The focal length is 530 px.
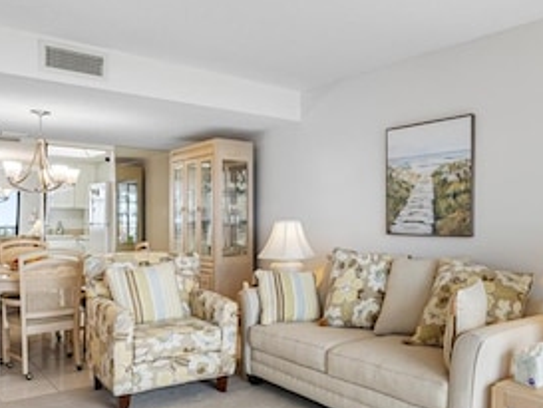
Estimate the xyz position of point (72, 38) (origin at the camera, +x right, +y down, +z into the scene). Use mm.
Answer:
(-1187, -1036, 3779)

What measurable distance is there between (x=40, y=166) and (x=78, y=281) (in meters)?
1.08

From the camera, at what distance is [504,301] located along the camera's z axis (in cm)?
263

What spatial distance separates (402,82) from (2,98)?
293 cm

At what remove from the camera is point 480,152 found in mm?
3235

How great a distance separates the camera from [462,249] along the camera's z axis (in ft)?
11.0

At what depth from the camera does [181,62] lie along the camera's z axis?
423 centimetres

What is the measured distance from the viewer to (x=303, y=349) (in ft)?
10.5

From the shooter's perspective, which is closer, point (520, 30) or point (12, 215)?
point (520, 30)

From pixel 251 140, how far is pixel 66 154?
268cm

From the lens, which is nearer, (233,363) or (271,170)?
(233,363)

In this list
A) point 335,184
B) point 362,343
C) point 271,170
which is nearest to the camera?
point 362,343

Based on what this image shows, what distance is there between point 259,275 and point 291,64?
1610 millimetres

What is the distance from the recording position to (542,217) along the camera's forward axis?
2833mm

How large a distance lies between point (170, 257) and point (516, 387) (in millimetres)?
2938

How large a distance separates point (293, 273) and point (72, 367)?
1.97 meters

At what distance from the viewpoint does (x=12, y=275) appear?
4.56m

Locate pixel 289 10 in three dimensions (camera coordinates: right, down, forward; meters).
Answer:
(0.14, -1.09, 3.10)

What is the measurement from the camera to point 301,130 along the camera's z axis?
507cm

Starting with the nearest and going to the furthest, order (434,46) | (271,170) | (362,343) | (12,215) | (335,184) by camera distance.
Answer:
(362,343)
(434,46)
(335,184)
(271,170)
(12,215)

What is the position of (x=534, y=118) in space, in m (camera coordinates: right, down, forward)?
(1.57, -0.51, 2.90)

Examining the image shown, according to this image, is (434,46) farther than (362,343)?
Yes

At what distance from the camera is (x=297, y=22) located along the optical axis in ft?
10.7
